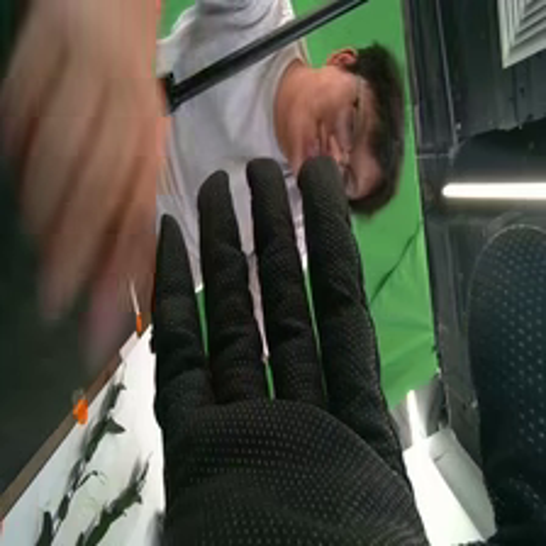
Q: Work out how far the bright strip light at (493, 191) is from the camera's viewpoint. Measure in centimetres. Round it. Just the number.
A: 171
Q: Less than 38 cm from the camera: is that where pixel (69, 466) is? Return a boolean.
A: True
Q: Could you figure out which of pixel (420, 276) and pixel (452, 137) is farther away?
A: pixel (452, 137)
